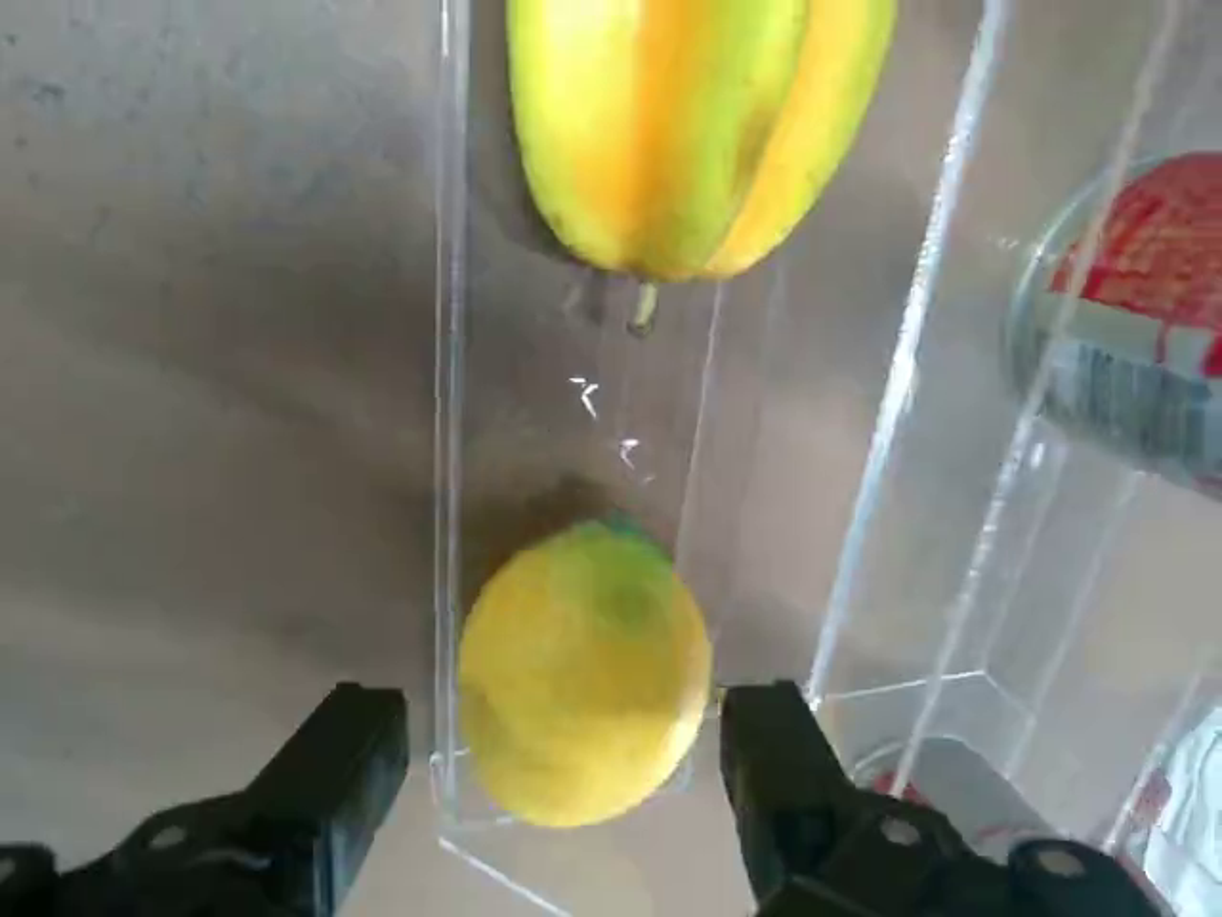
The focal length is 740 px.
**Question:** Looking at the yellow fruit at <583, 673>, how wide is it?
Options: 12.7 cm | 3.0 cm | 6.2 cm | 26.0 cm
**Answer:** 6.2 cm

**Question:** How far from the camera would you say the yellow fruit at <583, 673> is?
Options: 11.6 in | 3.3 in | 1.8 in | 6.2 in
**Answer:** 6.2 in

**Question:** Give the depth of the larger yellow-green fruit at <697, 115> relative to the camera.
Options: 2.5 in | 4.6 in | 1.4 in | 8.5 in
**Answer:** 4.6 in

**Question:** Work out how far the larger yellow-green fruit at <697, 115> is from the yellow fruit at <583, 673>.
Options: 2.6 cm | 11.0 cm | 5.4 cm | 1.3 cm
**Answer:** 11.0 cm

